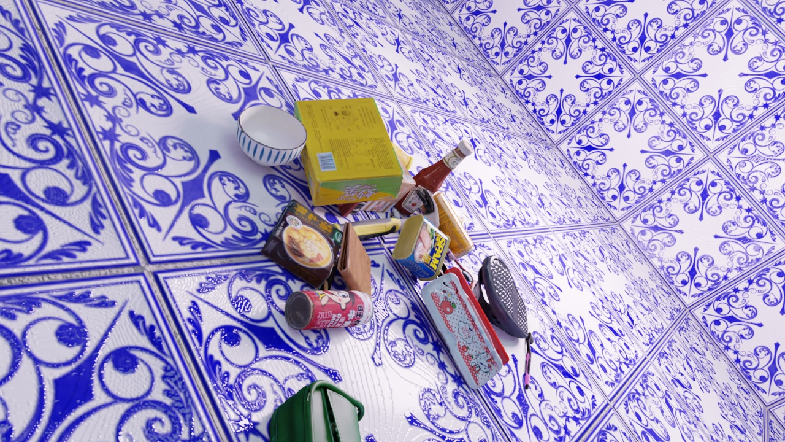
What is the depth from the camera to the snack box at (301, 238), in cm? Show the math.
Opposite edges: (273, 228), (335, 268)
True span across the line of sight ≈ 11.6 cm
Span in pixels = √((335 − 273)² + (268 − 228)²) = 74 px
Focal length ≈ 560 px
Depth = focal length × true span / span in pixels = 560 × 11.6 / 74 = 87.8 cm
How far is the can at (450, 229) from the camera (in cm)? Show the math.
Opposite edges: (436, 192), (467, 253)
True span across the line of sight ≈ 15.1 cm
Span in pixels = √((467 − 436)² + (253 − 192)²) = 68 px
Depth = focal length × true span / span in pixels = 560 × 15.1 / 68 = 124.4 cm
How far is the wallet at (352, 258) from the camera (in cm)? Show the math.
Opposite edges: (351, 223), (351, 290)
True span across the line of sight ≈ 10.8 cm
Span in pixels = 290 − 223 = 67 px
Depth = focal length × true span / span in pixels = 560 × 10.8 / 67 = 90.3 cm
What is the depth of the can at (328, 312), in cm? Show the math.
Opposite edges: (284, 311), (373, 308)
True span across the line of sight ≈ 12.8 cm
Span in pixels = √((373 − 284)² + (311 − 308)²) = 89 px
Depth = focal length × true span / span in pixels = 560 × 12.8 / 89 = 80.5 cm
